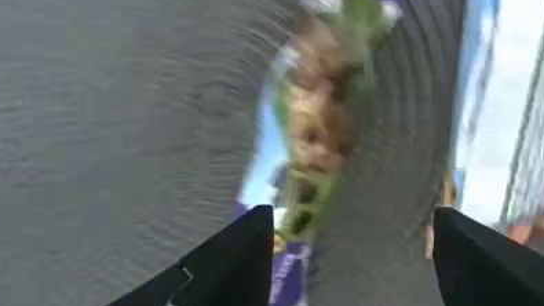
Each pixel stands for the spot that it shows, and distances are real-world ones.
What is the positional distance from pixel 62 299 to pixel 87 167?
0.206 feet

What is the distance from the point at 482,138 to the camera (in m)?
0.123

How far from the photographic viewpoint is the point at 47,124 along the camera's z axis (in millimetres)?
169

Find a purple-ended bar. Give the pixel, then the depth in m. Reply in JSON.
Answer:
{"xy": [311, 131], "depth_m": 0.134}

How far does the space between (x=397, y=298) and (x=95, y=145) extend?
12.5cm

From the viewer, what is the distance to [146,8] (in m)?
0.149

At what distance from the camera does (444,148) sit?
0.144m

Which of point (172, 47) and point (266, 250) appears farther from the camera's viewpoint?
point (172, 47)

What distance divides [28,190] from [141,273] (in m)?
0.053

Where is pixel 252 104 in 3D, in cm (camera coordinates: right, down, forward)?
(-0.6, -1.6, 15.2)

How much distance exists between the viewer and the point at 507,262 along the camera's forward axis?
0.072 m

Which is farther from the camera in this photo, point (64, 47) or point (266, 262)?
point (64, 47)

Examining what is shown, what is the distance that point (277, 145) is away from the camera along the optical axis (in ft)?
0.467

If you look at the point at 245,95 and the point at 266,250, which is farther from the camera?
the point at 245,95

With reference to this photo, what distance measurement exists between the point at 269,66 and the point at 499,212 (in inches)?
3.37

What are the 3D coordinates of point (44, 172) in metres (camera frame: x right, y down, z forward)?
(-0.085, 0.008, 0.176)

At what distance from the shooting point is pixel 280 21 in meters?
0.142

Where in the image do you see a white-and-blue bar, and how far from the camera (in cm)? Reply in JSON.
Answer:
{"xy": [529, 59], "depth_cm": 11.4}

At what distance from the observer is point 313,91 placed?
13.1 cm
